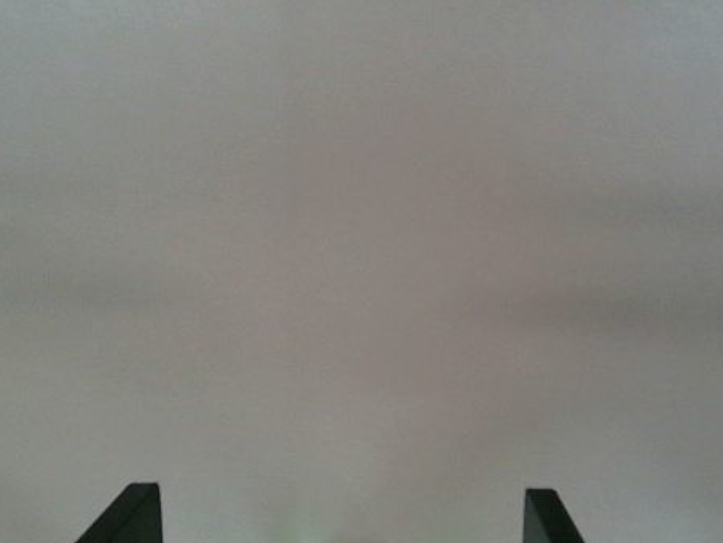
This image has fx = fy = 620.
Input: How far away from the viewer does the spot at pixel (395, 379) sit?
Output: 64.2 cm
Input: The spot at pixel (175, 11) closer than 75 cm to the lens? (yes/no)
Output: yes
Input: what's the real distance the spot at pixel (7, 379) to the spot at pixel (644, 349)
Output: 66.9 cm
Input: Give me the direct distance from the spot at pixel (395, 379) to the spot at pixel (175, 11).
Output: 40.2 cm
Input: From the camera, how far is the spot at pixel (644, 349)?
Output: 61.4 cm
